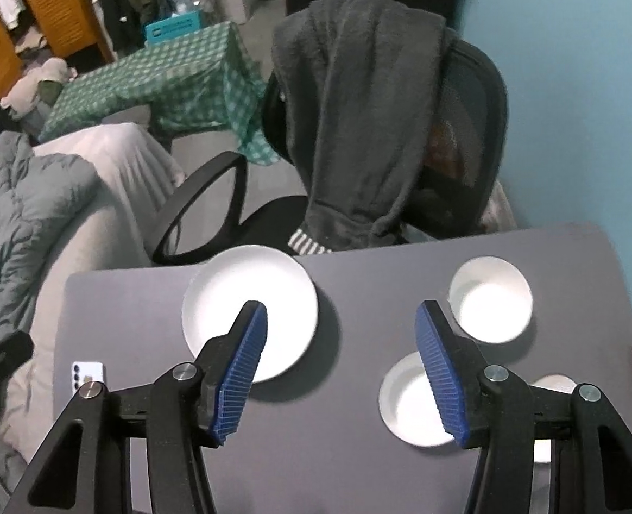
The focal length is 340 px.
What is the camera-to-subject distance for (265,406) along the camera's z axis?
0.373 m

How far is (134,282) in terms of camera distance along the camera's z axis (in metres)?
0.455

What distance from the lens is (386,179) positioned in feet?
1.789

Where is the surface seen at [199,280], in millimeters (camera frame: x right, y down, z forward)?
(-146, 31, 403)

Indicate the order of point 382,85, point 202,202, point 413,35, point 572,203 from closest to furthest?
point 413,35, point 382,85, point 572,203, point 202,202

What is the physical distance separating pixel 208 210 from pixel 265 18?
1.641 meters

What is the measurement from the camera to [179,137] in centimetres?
148.2

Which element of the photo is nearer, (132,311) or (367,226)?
(132,311)

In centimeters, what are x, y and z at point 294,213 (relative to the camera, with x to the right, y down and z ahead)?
(-4.6, -9.3, 71.8)

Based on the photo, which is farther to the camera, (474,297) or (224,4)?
(224,4)

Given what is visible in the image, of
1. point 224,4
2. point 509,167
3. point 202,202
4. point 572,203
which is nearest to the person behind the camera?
point 572,203

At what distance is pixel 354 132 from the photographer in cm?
51.1

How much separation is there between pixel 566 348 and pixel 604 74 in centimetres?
41.9

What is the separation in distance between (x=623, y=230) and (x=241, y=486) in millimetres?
646

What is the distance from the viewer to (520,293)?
0.347 meters

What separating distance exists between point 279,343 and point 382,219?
1.059 ft

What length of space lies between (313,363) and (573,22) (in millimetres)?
669

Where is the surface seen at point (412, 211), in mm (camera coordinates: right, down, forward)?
(174, -82, 588)

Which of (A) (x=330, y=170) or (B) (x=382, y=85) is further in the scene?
(A) (x=330, y=170)

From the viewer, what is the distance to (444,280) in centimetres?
41.2

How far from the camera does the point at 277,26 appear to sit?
1.411ft

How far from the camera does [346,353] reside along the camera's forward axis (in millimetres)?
389

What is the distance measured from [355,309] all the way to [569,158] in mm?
480
